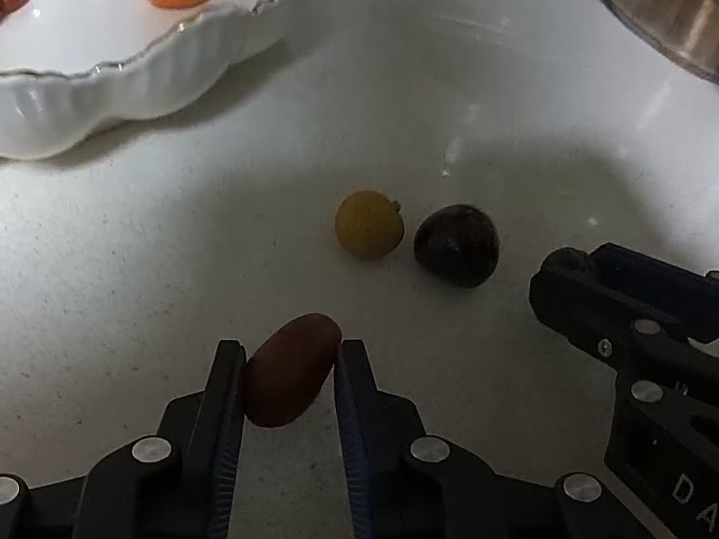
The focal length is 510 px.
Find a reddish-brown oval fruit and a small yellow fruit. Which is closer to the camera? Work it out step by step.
Reddish-brown oval fruit: pixel (283, 378), depth ≈ 11.3 cm
Small yellow fruit: pixel (370, 226), depth ≈ 16.3 cm
Depths: 11.3 < 16.3
Closer to the camera: reddish-brown oval fruit
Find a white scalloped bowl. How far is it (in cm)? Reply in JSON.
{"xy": [69, 59], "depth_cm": 22.7}
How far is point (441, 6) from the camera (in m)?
0.290
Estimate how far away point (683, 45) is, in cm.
27.8
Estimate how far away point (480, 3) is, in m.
0.301
